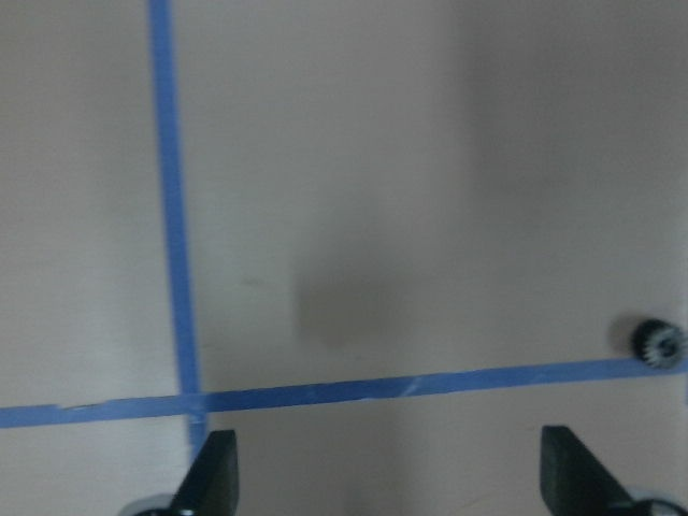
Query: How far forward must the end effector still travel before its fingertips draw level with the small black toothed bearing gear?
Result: 0.080 meters
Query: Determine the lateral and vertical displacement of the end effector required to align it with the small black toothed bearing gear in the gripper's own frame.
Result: 0.137 meters right; 0.009 meters up
